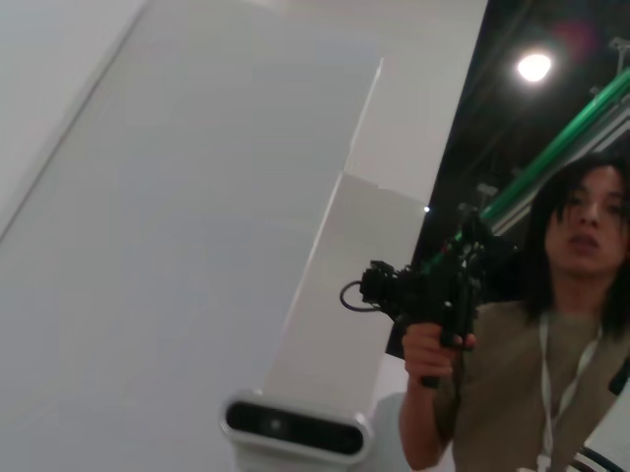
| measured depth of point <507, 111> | 4465 millimeters. |
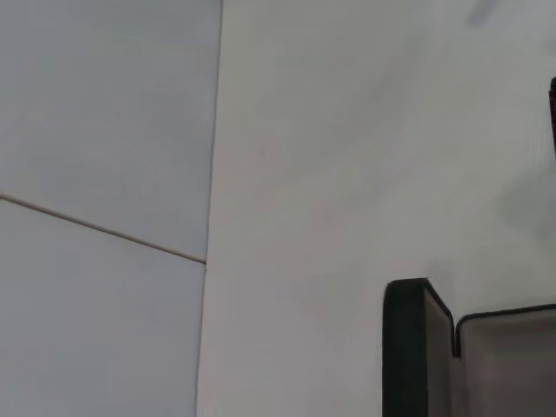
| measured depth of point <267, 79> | 481 millimeters. |
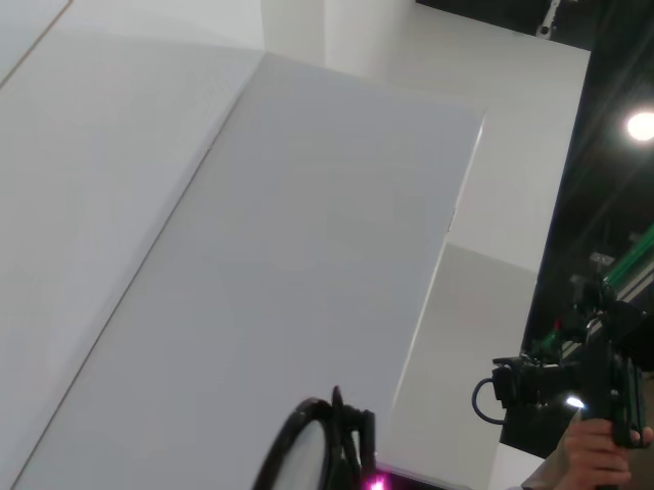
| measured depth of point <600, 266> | 5212 millimeters. |
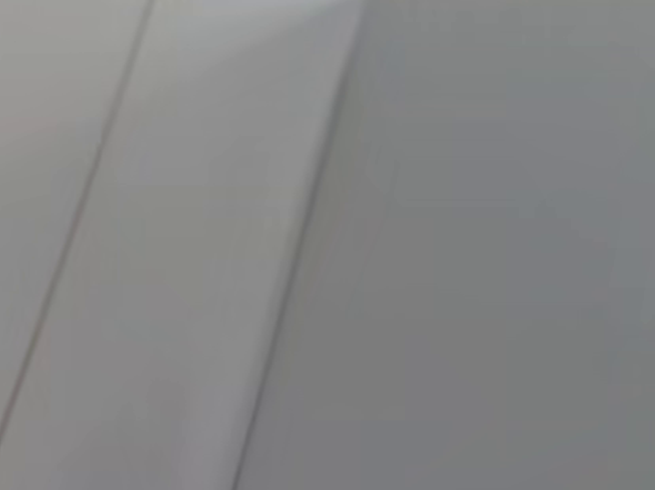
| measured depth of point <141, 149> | 716 millimeters. |
